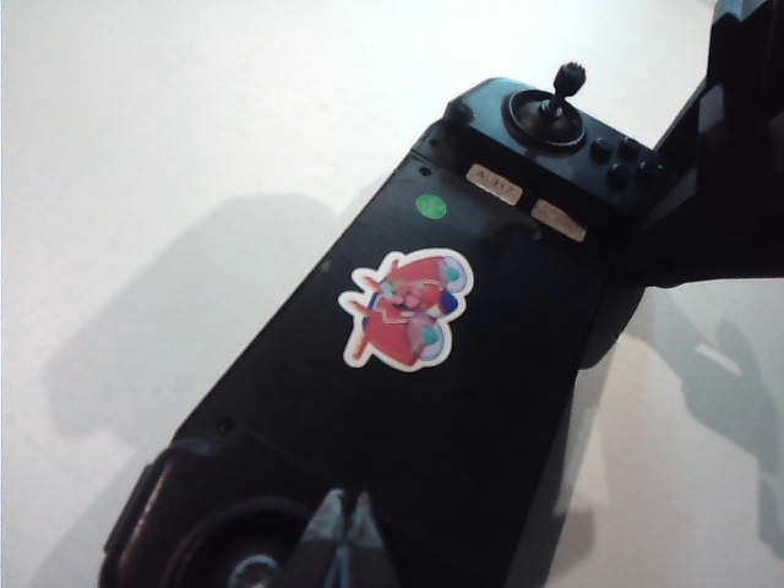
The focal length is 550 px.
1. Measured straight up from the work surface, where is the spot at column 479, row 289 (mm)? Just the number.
36
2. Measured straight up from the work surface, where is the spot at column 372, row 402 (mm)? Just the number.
37
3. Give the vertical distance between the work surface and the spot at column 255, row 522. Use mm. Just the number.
44
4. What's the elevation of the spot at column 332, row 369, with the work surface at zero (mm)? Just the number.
36
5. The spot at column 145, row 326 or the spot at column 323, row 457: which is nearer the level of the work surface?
spot at column 145, row 326
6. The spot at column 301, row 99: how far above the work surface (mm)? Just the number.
0
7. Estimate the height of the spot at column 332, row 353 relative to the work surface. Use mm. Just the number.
35
